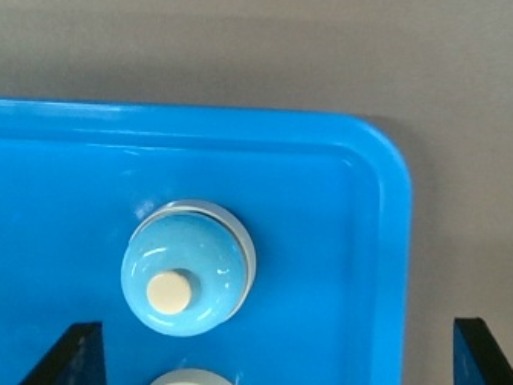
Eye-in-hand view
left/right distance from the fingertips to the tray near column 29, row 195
It comes to 13.6 centimeters to the left.
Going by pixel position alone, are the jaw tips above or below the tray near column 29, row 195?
In the picture, the jaw tips are below the tray near column 29, row 195.
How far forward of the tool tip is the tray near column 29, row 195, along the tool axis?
It's 14.3 centimeters.
